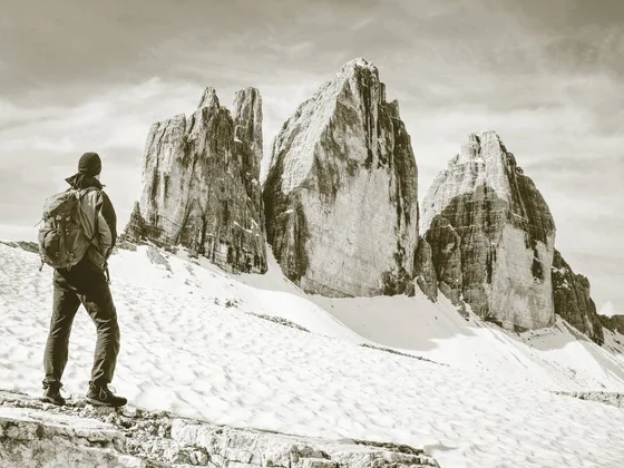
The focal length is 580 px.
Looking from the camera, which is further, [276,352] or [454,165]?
[454,165]

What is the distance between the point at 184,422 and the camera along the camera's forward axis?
14.2 ft

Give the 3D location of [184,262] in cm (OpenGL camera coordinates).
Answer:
(-690, -153, -3111)

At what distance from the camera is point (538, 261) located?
5748cm

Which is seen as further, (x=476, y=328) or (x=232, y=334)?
(x=476, y=328)

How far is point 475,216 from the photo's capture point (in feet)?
188

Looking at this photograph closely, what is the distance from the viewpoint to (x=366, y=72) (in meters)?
46.5

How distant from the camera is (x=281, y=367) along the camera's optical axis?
926cm

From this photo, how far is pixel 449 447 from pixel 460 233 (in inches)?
2077

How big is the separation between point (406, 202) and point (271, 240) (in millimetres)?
12762

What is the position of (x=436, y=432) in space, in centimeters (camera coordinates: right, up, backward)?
(147, -236, -686)

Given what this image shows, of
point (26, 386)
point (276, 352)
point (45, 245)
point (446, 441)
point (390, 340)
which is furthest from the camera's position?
point (390, 340)

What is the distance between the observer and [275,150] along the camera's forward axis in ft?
151

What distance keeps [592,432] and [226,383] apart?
5313 mm

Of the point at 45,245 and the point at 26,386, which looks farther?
the point at 26,386

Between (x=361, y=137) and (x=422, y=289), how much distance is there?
12789mm

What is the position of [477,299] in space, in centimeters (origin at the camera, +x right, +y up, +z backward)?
(1544, -608, -5402)

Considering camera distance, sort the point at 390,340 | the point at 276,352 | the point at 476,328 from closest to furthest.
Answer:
the point at 276,352, the point at 390,340, the point at 476,328

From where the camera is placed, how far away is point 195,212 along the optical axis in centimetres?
3499

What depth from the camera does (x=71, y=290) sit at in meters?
4.71

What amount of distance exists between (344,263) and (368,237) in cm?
319

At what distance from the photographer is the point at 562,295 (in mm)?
62304

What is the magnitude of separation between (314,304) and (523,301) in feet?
100
